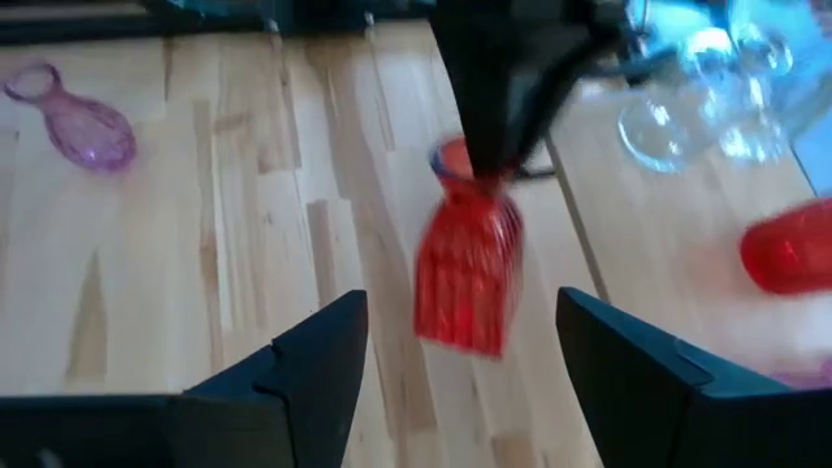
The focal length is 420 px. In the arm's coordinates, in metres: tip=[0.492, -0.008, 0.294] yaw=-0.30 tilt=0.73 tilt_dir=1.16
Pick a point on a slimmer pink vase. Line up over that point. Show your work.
Slimmer pink vase: pixel (91, 134)
Going straight down, the gripper lands at: (404, 369)
Error right in the picture ≈ -0.276 m
Error up in the picture ≈ 0.186 m
Picture right, in the arm's axes = (cos(yaw), sin(yaw)) = (cos(-0.30), sin(-0.30)) = (0.955, -0.296)
Picture up, in the arm's axes = (-sin(yaw), cos(yaw)) = (0.296, 0.955)
Move = error right · picture right + error up · picture up = -0.276 · (0.955, -0.296) + 0.186 · (0.296, 0.955) = (-0.209, 0.259) m
Target = tip + move = (0.492, -0.008) + (-0.209, 0.259) = (0.283, 0.251) m
Length of the move = √((-0.209)² + 0.259²) = 0.333 m
Lined up before the move (within 0.02 m)? 0.333 ≥ 0.02, so no
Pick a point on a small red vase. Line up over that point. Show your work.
Small red vase: pixel (469, 268)
Going straight down, the gripper lands at: (404, 369)
Error right in the picture ≈ 0.016 m
Error up in the picture ≈ 0.031 m
Picture right, in the arm's axes = (cos(yaw), sin(yaw)) = (cos(-0.30), sin(-0.30)) = (0.955, -0.296)
Picture up, in the arm's axes = (-sin(yaw), cos(yaw)) = (0.296, 0.955)
Move = error right · picture right + error up · picture up = 0.016 · (0.955, -0.296) + 0.031 · (0.296, 0.955) = (0.024, 0.025) m
Target = tip + move = (0.492, -0.008) + (0.024, 0.025) = (0.516, 0.017) m
Length of the move = √(0.024² + 0.025²) = 0.035 m
Lined up before the move (within 0.02 m)? 0.035 ≥ 0.02, so no
